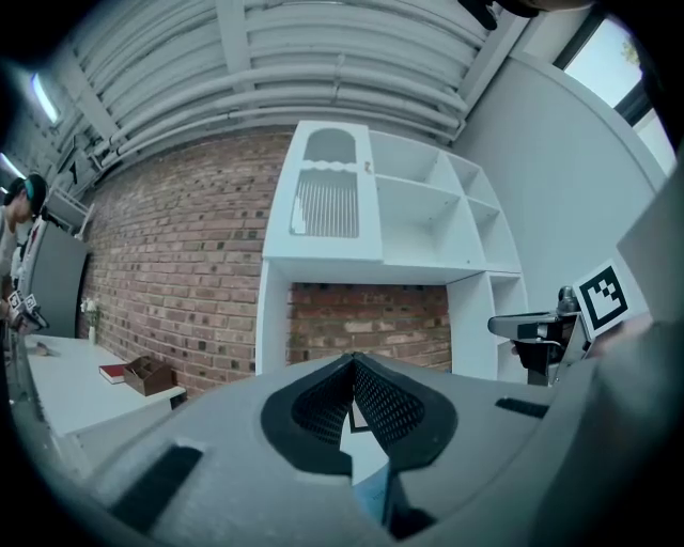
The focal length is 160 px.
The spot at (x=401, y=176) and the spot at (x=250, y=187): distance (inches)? 32.9
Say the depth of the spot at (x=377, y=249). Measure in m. 0.394
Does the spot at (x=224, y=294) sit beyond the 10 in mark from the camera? Yes
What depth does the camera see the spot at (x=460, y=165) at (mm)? 667
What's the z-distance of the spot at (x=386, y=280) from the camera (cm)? 59.0
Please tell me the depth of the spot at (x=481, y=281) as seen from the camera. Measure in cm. 47.4
